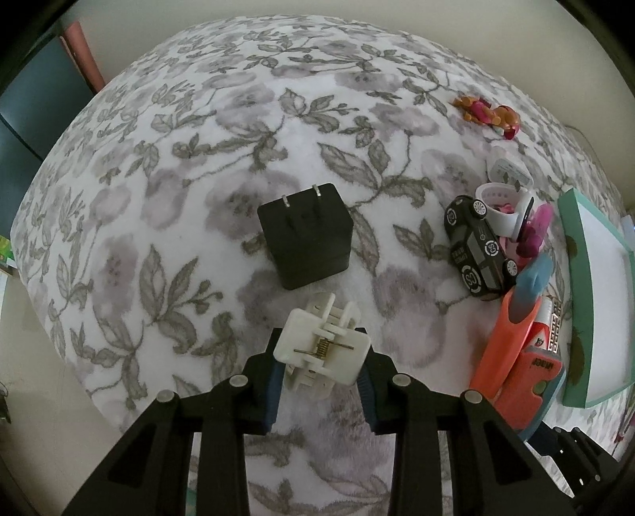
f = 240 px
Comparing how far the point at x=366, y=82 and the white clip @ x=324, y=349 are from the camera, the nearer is the white clip @ x=324, y=349.
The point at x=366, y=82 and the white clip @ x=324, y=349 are 26.8 cm apart.
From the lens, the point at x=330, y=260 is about 12.6 cm away.
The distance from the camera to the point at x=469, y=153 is 17.9 cm.
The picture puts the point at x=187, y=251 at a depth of 15.1 cm.
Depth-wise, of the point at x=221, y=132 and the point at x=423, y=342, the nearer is the point at x=423, y=342.
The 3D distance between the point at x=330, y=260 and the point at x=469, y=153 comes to 18.3 cm.
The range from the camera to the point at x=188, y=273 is 14.7 cm.
